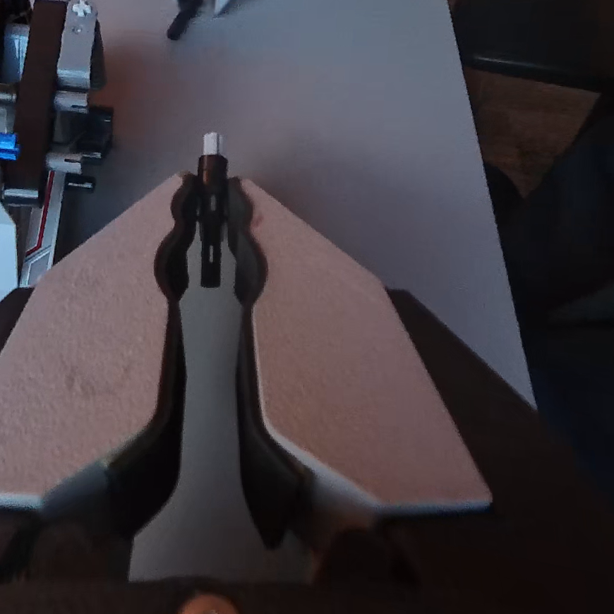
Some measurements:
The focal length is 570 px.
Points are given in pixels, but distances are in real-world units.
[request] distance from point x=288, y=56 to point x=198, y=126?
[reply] Around 0.054 m
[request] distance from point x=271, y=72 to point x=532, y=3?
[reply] Around 0.271 m
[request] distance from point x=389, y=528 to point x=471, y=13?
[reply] Around 0.410 m
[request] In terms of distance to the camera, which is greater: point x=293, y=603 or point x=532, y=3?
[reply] Point x=532, y=3
